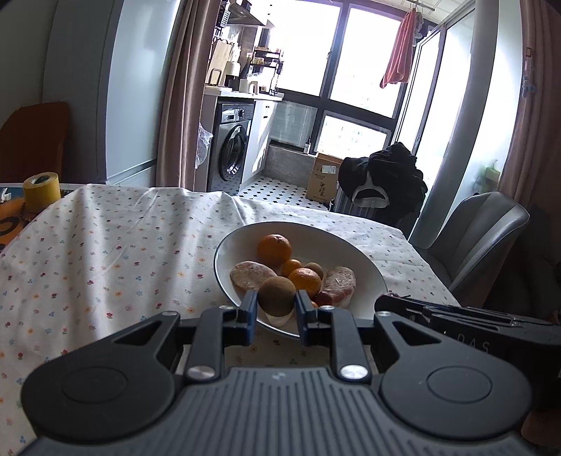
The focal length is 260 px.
the white bowl at (364, 270) depth beyond the round brown fruit at (276, 295) - 0.6 ft
the spot at (328, 120) observed depth - 8.4 ft
the grey chair at (480, 228) z distance from camera - 2.9 ft
farther of the spot at (266, 187) and the spot at (248, 311) - the spot at (266, 187)
far object the spot at (355, 284) vs the spot at (316, 35) - the spot at (316, 35)
distance from camera to the spot at (309, 177) - 8.8 ft
